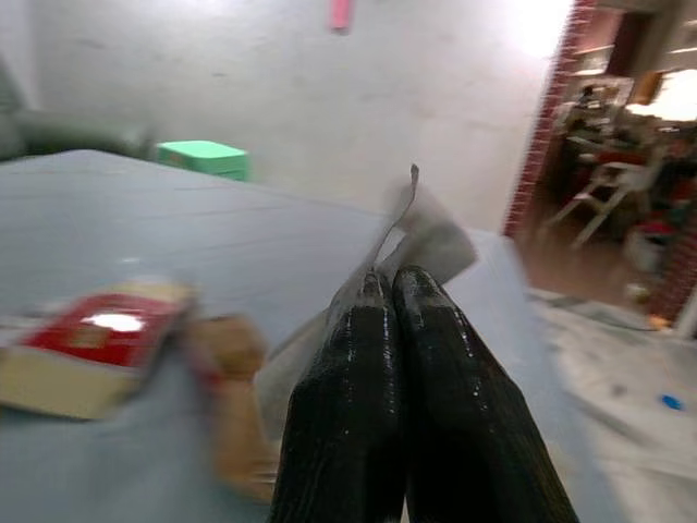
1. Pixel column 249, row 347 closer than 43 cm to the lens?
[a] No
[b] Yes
[b]
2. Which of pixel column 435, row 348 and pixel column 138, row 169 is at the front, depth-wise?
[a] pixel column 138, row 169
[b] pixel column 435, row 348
[b]
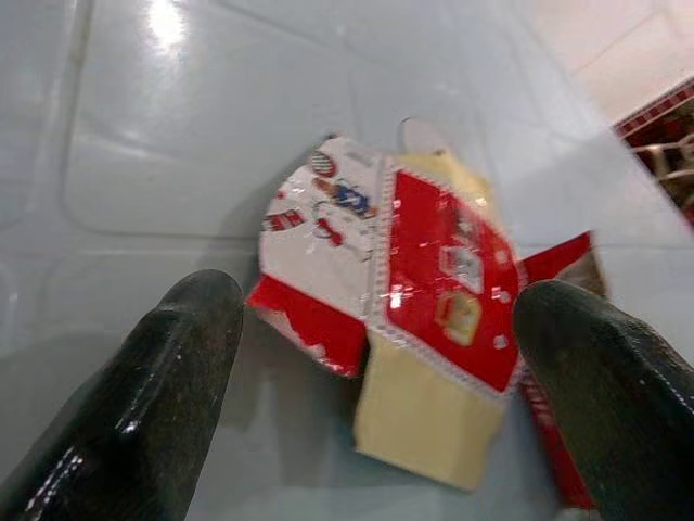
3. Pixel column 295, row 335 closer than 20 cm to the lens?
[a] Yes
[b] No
[a]
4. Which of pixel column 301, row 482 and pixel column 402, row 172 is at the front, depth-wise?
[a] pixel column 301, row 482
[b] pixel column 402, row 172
[a]
